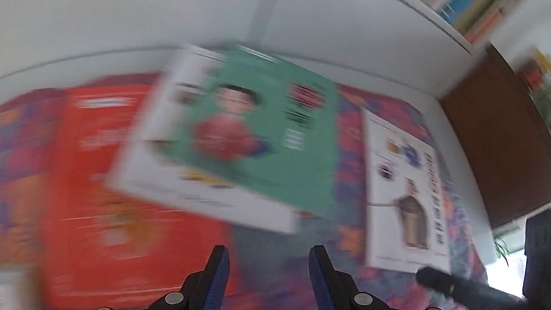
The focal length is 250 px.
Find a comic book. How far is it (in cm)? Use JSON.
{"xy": [406, 238], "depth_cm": 26.4}
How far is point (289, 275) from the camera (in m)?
0.207
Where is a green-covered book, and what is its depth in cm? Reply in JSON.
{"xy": [262, 130], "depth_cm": 25.2}
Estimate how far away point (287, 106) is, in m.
0.281
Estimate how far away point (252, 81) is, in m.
0.281
